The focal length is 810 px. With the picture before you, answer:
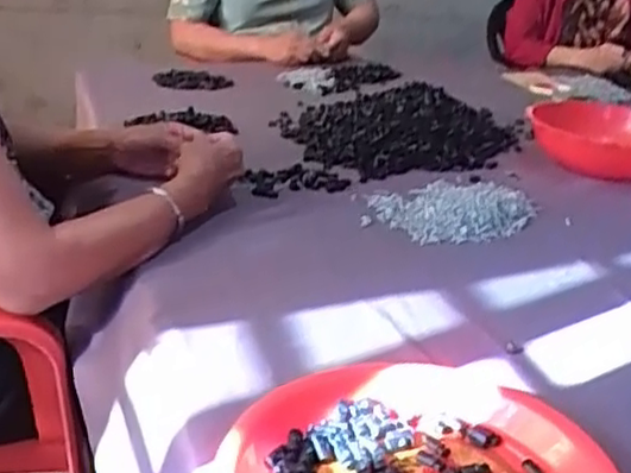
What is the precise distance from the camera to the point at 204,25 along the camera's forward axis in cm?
180.4

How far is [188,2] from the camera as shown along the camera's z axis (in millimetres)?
1893

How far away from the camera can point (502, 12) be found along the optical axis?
2258 mm

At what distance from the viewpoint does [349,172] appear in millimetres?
1154

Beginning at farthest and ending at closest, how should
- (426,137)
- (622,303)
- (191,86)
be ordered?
(191,86) → (426,137) → (622,303)

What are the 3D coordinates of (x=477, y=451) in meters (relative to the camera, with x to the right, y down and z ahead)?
(0.117, 0.155, 0.587)

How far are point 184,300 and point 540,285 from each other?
1.193 feet

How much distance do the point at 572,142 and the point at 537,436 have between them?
707mm

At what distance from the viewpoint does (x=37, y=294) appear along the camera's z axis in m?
0.787

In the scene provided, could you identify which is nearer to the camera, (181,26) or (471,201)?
(471,201)

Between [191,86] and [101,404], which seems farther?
[191,86]

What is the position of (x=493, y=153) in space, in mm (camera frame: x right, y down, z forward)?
(272, -126, 1240)

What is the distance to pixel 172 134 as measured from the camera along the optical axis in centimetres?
107.2

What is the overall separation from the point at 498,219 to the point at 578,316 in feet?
0.762

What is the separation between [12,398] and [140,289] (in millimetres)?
203

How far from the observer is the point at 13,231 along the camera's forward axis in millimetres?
801

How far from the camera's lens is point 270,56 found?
1828 mm

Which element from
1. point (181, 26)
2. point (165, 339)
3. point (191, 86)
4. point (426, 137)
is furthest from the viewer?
point (181, 26)

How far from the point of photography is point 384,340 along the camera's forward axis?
73.1 centimetres

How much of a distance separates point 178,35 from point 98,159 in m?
0.819

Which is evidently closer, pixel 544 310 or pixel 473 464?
pixel 473 464

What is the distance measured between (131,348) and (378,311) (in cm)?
23.3

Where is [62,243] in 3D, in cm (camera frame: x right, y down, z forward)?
(-25.0, 0.6, 81.0)
